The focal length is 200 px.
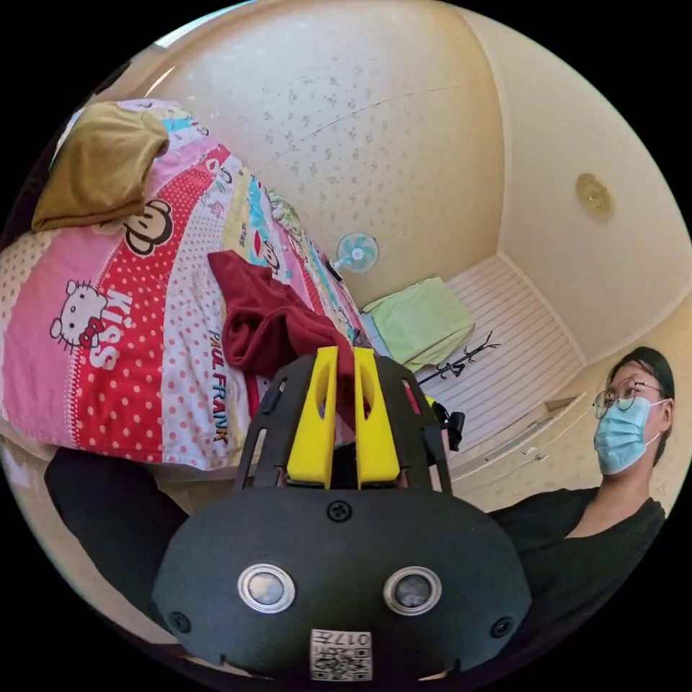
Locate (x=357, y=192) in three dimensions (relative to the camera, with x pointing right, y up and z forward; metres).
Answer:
(0.073, 1.334, 1.377)

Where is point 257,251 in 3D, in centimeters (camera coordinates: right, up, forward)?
(-30.6, 34.2, 60.0)

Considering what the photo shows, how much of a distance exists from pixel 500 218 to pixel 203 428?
3.480m

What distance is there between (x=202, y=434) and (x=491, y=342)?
3003 mm

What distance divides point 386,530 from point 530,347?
3225 mm

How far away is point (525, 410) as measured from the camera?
77.67 inches

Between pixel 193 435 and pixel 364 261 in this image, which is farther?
pixel 364 261

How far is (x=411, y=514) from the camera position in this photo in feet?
0.147

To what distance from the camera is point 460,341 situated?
2.306m

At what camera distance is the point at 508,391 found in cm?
212.2

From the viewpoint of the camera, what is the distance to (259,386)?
321mm

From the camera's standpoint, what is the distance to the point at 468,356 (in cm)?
227.4

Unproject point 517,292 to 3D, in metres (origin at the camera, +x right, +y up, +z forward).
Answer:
(2.533, 0.920, 2.358)

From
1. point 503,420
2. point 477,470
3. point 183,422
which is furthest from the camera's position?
point 503,420

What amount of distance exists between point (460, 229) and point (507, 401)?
222.7 cm

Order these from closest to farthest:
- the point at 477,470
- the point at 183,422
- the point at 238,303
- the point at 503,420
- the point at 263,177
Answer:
1. the point at 183,422
2. the point at 238,303
3. the point at 263,177
4. the point at 477,470
5. the point at 503,420

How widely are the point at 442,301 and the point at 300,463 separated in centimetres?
275.5

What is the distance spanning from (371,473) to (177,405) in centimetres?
23.7

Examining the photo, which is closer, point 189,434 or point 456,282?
point 189,434

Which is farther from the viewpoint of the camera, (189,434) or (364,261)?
(364,261)

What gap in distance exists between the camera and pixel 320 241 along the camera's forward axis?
169.3 centimetres

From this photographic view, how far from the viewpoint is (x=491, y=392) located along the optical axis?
2.210 meters

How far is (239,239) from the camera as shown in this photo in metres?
0.515
